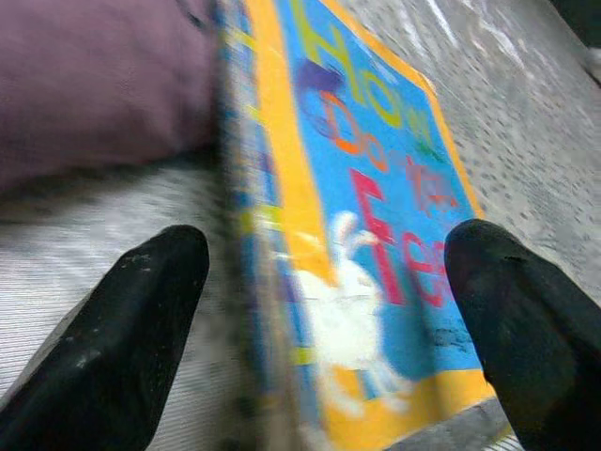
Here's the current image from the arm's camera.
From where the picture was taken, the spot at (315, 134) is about 11.5 cm away.
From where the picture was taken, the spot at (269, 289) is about 7.6 cm away.
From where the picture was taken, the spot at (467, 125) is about 25.6 cm away.
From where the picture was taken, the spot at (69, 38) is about 7.3 cm away.
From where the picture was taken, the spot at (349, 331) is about 8.5 cm away.
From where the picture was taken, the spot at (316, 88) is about 12.7 cm away.
